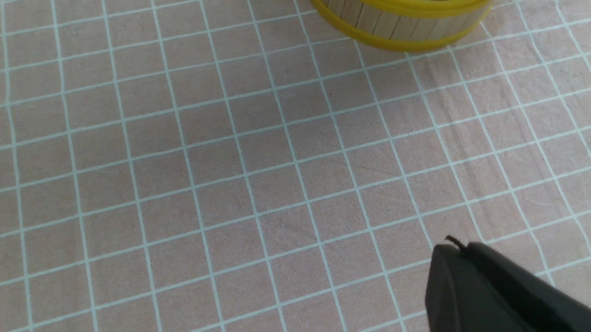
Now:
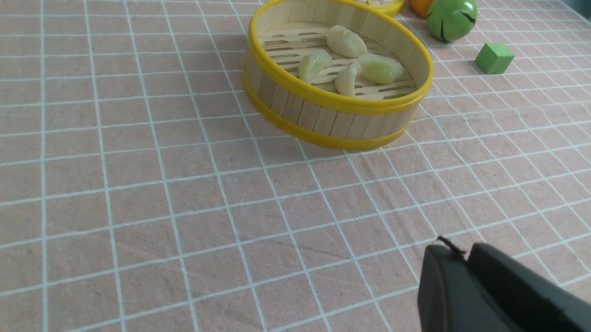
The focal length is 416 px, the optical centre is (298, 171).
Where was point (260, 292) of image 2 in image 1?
[314, 207]
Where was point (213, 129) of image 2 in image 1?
[269, 35]
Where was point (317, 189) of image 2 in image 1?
[373, 102]
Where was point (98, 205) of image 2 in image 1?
[170, 126]
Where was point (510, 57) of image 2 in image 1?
out of view
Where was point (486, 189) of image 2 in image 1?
[560, 94]
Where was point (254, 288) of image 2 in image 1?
[309, 204]
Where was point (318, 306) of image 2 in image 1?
[366, 221]
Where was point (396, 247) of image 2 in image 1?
[448, 163]
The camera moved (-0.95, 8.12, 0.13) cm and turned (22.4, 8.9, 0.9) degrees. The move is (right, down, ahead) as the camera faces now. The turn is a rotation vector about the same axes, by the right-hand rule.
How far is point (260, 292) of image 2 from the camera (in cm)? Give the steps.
Match in image 1: (314, 207)
Lens distortion: small
With the camera's turn undone = (314, 207) rotated by (-22.4, -8.9, -0.9) degrees = (248, 388)
Disparity in y = 388 − 292 = 96 px
Pixels from centre = 388 − 171 = 217 px
Depth = (focal length × move down − pixels from centre × move ahead) ÷ disparity = (416 × 8.12 − 217 × 0.13) ÷ 96 = (3377.92 − 28.21) ÷ 96 = 3349.71 ÷ 96 = 34.9 cm
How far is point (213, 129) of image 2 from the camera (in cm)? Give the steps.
Match in image 1: (269, 35)
Lens distortion: small
With the camera's turn undone = (269, 35) rotated by (-22.4, -8.9, -0.9) degrees = (204, 202)
Disparity in y = 202 − 129 = 73 px
Pixels from centre = 202 − 171 = 31 px
Depth = (focal length × move down − pixels from centre × move ahead) ÷ disparity = (416 × 8.12 − 31 × 0.13) ÷ 73 = (3377.92 − 4.03) ÷ 73 = 3373.89 ÷ 73 = 46.2 cm
